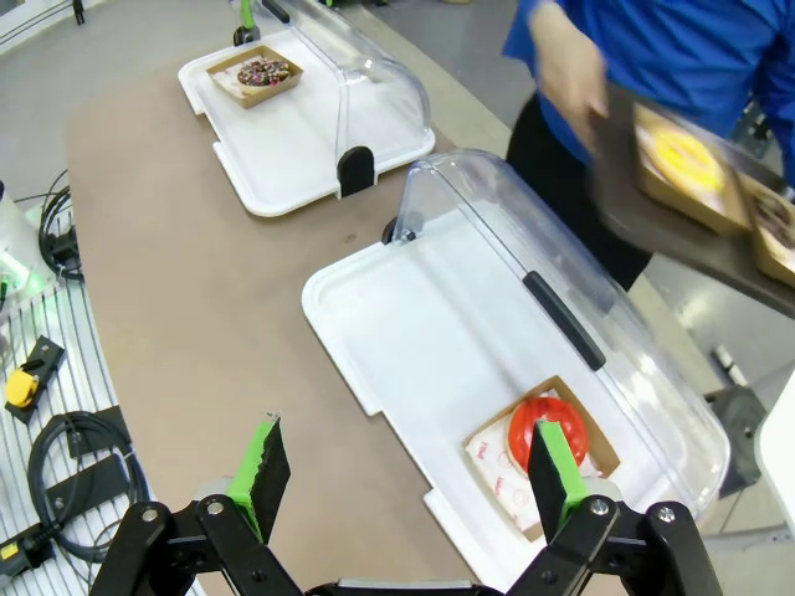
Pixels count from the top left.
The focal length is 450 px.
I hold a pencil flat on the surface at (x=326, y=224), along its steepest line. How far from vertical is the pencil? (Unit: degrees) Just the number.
90
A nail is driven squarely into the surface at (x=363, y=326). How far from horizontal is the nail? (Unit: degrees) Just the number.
89
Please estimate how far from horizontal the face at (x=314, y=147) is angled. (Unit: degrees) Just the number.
1
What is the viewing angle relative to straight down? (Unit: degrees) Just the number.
29
